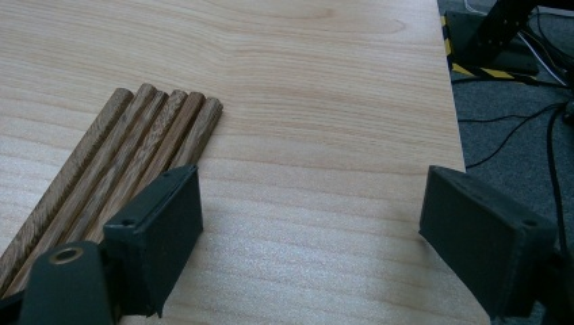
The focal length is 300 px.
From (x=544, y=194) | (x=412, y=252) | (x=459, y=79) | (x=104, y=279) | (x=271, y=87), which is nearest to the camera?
(x=104, y=279)

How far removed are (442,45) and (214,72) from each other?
124mm

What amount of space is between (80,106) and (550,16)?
1.67m

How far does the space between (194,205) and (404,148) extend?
0.09 metres

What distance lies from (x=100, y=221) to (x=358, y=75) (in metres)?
0.12

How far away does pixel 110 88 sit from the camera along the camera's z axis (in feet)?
0.43

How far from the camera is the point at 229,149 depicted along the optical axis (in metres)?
0.12

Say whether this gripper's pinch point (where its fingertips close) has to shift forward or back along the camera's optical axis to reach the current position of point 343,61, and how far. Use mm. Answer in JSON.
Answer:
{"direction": "forward", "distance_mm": 37}

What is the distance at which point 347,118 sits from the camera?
5.18 inches

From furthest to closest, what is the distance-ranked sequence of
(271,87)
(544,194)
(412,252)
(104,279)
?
(544,194) > (271,87) > (412,252) > (104,279)

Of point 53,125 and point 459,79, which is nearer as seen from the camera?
point 53,125

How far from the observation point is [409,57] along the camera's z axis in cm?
15.4

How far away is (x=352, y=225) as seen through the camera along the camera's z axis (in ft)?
0.35

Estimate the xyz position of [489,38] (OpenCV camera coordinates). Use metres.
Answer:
(0.735, -0.446, 1.054)

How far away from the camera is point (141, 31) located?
0.502 feet

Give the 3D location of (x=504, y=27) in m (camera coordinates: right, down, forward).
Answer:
(0.756, -0.465, 1.011)

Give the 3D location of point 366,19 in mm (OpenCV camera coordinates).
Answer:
(46, -82, 168)

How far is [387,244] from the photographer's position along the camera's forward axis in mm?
104

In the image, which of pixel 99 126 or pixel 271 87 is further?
pixel 271 87

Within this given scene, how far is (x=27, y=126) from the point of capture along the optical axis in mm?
120

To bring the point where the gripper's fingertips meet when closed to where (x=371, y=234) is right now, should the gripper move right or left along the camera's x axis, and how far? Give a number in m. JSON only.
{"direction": "right", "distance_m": 0.022}

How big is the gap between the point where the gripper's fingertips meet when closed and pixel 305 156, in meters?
0.01

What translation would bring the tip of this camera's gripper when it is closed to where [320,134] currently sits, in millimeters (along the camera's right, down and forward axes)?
(6, -18, 14)

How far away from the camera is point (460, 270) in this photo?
0.08m

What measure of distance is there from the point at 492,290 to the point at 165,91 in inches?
5.37

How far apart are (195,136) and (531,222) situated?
10.4 cm

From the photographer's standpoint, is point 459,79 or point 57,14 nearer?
point 57,14
